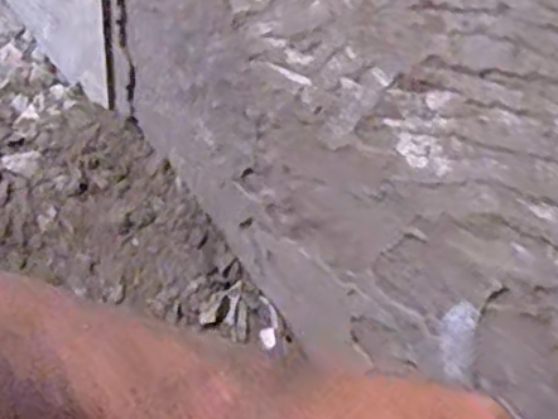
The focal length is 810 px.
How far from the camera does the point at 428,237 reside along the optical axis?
54.2 centimetres

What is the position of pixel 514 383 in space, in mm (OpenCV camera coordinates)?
(148, 109, 556)

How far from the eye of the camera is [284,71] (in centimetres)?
58.8

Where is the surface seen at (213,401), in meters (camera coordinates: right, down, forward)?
(-0.027, 0.076, 0.330)

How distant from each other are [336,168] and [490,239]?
13.9 centimetres

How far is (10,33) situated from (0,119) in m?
0.177

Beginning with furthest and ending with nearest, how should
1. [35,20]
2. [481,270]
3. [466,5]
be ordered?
[35,20] > [481,270] > [466,5]

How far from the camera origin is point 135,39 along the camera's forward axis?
0.784 meters

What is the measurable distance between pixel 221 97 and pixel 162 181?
18.0 cm

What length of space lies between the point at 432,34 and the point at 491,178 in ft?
0.291

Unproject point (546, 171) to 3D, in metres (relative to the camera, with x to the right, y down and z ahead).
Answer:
(0.132, -0.021, 0.429)

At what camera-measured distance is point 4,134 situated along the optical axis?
914 mm

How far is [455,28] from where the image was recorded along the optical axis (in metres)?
0.424

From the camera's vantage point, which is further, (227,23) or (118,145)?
(118,145)

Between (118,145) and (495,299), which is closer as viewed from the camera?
(495,299)

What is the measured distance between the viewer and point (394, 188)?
54.4cm

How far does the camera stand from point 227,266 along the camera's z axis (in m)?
0.820

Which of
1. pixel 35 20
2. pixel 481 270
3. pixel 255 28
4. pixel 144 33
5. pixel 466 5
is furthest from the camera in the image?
pixel 35 20

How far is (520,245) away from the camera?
1.566 feet

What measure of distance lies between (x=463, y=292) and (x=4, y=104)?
650 mm

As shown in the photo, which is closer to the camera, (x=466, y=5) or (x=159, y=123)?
(x=466, y=5)

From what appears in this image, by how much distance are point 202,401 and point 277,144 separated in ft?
1.143

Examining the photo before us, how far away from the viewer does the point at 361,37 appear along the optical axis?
0.495 metres
